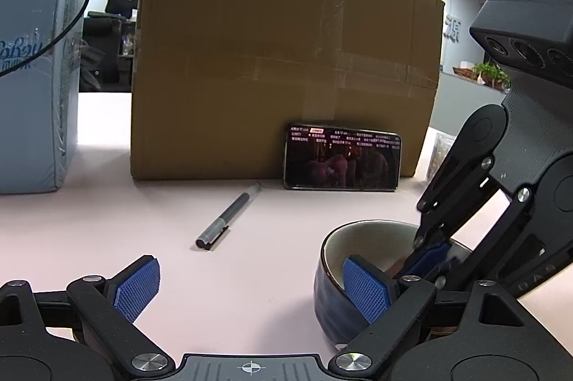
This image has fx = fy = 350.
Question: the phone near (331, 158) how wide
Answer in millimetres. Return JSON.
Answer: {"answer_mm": 74}

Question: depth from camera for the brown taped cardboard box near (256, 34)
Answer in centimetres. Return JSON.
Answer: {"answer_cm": 34.3}

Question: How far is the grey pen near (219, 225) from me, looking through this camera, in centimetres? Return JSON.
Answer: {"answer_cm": 28.7}

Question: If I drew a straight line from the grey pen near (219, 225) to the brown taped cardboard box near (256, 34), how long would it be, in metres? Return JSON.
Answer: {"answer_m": 0.200}

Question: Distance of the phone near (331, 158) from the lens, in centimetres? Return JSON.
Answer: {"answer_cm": 40.3}

